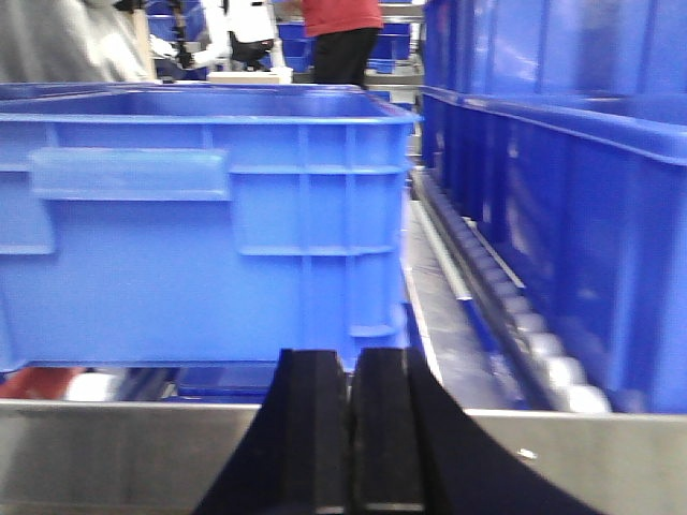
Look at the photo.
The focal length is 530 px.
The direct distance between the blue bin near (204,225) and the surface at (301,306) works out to 7.6 cm.
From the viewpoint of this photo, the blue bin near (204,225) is 30.4 cm away.
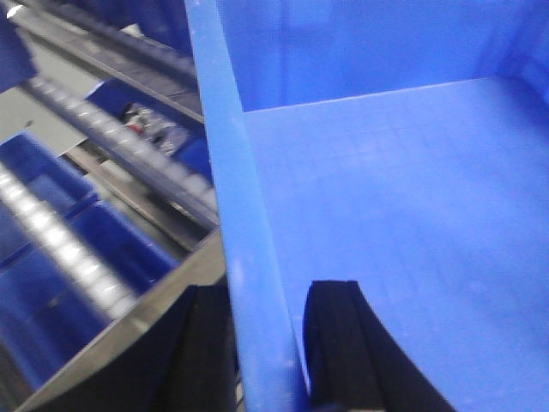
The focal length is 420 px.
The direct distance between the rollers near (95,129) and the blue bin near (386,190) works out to 50.7 cm.
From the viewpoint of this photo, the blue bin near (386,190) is 31.8 cm away.
